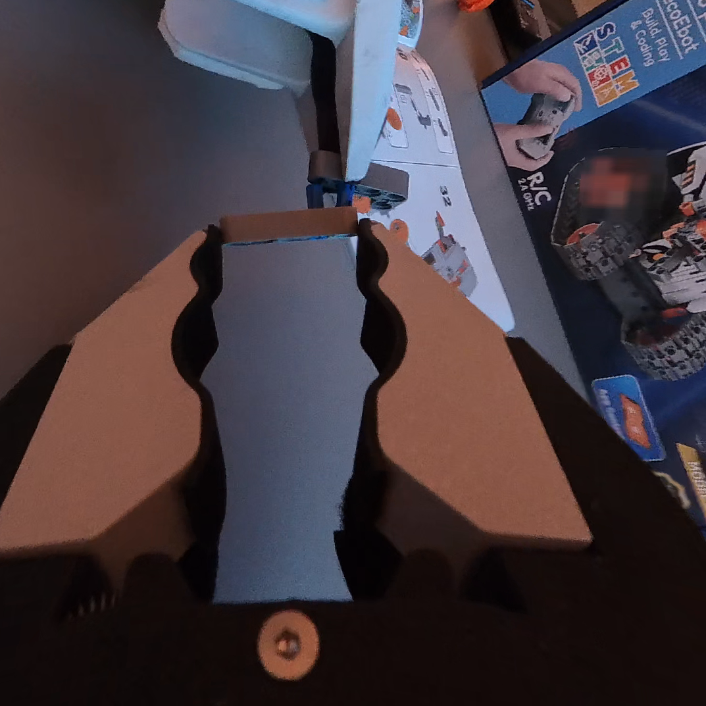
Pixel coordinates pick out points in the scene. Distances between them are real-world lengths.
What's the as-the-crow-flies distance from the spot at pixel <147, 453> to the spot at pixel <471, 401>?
4.8 cm
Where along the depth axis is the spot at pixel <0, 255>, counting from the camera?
12.4 cm
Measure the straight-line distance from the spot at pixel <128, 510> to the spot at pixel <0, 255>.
9.6 cm
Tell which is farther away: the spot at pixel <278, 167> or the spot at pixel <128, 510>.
the spot at pixel <278, 167>
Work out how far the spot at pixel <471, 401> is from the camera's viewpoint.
8.6 cm
